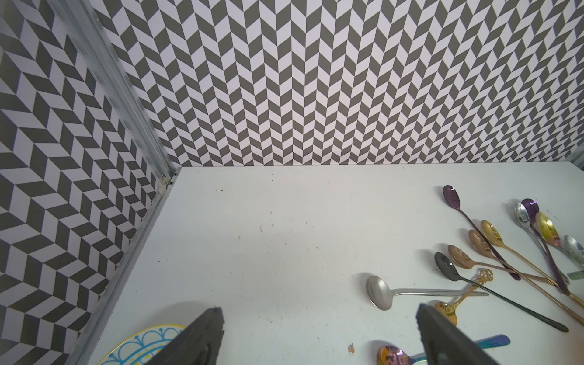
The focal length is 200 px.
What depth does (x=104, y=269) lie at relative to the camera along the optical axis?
355 mm

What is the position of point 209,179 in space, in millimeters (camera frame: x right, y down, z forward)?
(-236, -34, 491)

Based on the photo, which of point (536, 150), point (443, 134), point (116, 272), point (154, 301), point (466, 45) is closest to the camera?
point (154, 301)

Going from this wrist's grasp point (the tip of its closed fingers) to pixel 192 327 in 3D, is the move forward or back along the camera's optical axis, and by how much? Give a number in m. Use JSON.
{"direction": "back", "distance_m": 0.020}

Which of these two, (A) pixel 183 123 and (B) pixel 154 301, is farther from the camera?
(A) pixel 183 123

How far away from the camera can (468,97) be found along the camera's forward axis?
470mm

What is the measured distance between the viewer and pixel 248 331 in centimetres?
28.4

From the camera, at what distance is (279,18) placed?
1.123 feet

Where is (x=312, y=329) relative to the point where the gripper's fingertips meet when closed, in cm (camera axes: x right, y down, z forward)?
(0.7, 12.9, 19.5)

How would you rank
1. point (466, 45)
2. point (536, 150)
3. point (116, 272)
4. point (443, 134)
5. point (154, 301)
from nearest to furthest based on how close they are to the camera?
point (154, 301)
point (116, 272)
point (466, 45)
point (443, 134)
point (536, 150)

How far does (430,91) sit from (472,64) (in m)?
0.085

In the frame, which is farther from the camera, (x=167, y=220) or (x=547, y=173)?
(x=547, y=173)

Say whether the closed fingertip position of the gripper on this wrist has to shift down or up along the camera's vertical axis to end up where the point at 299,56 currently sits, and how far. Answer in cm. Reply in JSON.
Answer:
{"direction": "up", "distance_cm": 29.3}

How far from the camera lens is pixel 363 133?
0.504 metres

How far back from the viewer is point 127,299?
1.008ft

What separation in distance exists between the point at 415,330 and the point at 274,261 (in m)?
0.233

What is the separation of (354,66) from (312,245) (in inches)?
13.33

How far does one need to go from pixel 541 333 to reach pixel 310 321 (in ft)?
1.138

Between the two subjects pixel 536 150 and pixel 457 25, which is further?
pixel 536 150

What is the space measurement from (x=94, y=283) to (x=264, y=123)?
40.4cm

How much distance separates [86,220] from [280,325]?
0.347 metres

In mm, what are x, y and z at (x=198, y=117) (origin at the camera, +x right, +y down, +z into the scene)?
(-232, -154, 436)

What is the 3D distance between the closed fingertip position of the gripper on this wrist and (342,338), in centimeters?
24.0

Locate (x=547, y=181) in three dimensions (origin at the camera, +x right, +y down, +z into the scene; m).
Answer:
(0.673, -0.036, 0.570)

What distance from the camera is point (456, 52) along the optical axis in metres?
0.405

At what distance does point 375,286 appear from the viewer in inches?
12.85

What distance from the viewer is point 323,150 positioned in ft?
1.708
